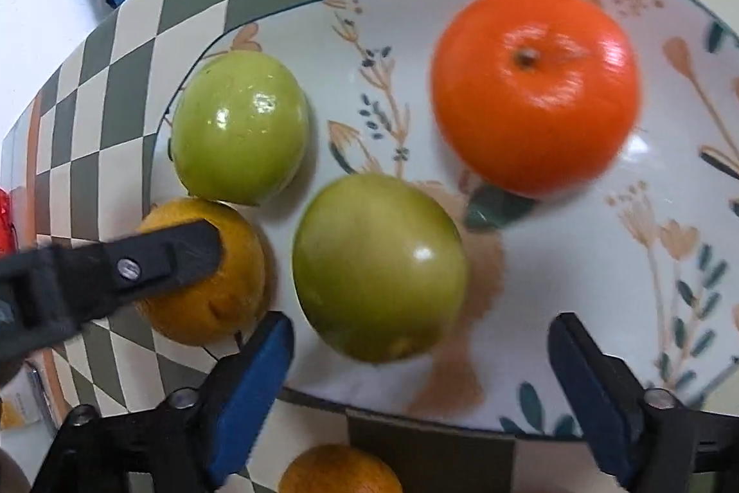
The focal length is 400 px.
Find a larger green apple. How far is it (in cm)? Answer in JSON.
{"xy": [239, 126], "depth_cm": 12.3}
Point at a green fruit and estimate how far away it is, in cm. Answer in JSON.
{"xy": [380, 267], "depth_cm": 10.0}
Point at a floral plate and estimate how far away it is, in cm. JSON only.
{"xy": [711, 239], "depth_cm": 10.9}
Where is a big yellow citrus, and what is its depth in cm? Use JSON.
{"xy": [229, 297], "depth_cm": 13.4}
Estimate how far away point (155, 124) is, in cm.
21.8
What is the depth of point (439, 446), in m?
0.16
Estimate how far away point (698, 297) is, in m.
0.11
